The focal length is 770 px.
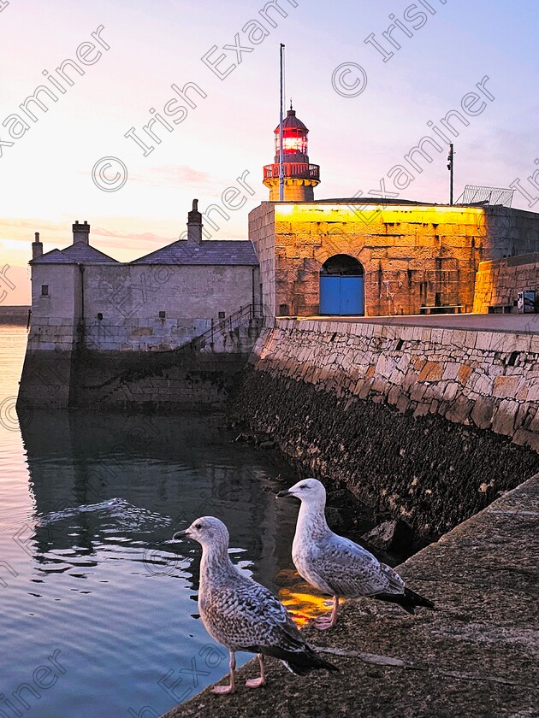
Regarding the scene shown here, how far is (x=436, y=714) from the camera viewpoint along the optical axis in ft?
11.1

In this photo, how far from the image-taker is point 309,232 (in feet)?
87.2

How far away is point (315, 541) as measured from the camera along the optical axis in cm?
439

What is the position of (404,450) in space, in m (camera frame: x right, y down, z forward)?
(2.24, 1.51, 12.77)

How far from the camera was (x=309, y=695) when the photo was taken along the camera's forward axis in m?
3.60

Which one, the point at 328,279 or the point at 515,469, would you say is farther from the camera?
the point at 328,279

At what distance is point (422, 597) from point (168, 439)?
17.6 meters

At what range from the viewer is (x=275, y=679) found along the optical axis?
381cm

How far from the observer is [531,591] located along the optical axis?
475cm

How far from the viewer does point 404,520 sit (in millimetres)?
11203

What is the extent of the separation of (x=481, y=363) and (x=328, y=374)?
8.05 metres

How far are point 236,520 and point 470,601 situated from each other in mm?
8471

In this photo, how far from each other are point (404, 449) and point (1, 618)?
6892 mm

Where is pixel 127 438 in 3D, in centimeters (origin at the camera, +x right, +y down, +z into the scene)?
(-400, 225, 2162)

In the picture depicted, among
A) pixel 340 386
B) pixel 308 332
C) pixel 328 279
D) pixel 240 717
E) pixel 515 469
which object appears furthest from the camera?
pixel 328 279

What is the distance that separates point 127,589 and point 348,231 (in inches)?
761

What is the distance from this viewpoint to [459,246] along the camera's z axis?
27.6 m

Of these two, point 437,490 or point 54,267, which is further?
point 54,267

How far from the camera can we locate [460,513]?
32.3 feet

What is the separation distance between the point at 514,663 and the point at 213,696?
1.50m

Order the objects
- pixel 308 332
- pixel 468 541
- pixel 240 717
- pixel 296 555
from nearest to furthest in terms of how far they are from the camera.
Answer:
1. pixel 240 717
2. pixel 296 555
3. pixel 468 541
4. pixel 308 332

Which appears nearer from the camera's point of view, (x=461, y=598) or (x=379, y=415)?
(x=461, y=598)

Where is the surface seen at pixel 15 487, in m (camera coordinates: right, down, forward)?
(-5.16, 2.62, 15.65)
